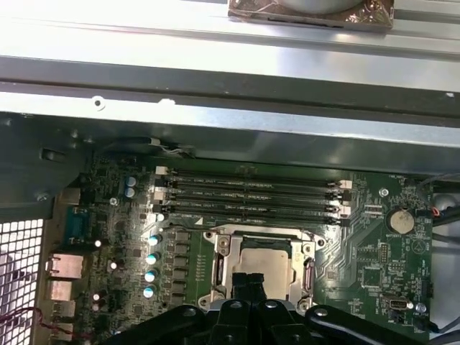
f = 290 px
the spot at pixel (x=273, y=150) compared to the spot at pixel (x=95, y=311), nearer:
the spot at pixel (x=273, y=150)
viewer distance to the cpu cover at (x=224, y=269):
22.9 cm
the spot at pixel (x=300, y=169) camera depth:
24.1 cm
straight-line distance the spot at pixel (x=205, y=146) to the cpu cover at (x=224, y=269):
10.1 cm
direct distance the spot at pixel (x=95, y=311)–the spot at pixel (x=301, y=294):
16.8 cm
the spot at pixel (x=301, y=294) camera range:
23.0 cm
